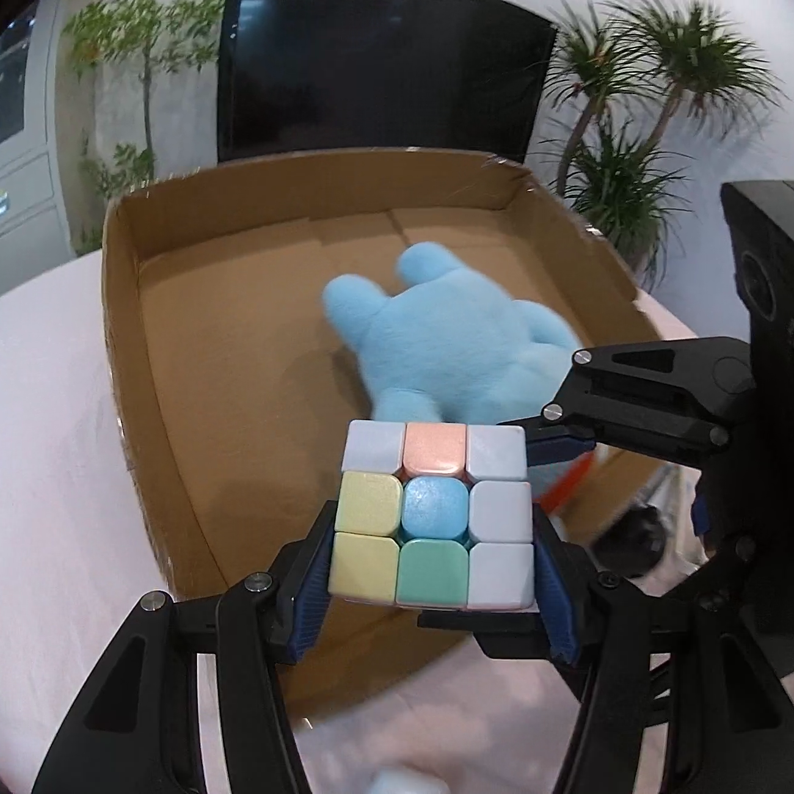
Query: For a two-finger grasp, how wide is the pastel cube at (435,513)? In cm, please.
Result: 1.9 cm
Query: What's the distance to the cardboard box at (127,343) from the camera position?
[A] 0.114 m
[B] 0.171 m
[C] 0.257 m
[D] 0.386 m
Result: B
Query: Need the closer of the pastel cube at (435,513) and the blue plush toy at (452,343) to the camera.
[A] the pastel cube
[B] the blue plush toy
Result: A
